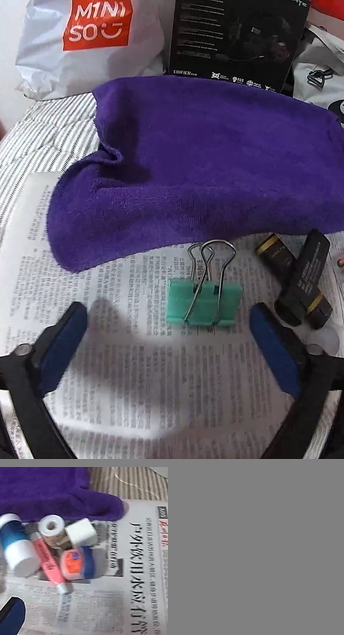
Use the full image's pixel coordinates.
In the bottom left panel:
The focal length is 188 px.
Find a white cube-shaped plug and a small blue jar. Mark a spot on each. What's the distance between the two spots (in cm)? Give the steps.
White cube-shaped plug: pixel (81, 531), depth ~ 20.4 cm
Small blue jar: pixel (76, 563), depth ~ 19.1 cm
Gap across the image ~ 3.5 cm
Depth gap = 20.4 - 19.1 = 1.3 cm
Straight-line distance = sqrt(gap across the image**2 + depth gap**2) = sqrt(3.5**2 + 1.3**2) = 3.7 cm
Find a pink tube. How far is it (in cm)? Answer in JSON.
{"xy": [51, 565], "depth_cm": 19.8}
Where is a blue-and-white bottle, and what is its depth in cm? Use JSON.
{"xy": [15, 544], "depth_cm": 18.6}
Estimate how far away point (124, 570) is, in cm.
20.6
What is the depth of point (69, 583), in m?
0.199
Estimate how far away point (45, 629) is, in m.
0.169
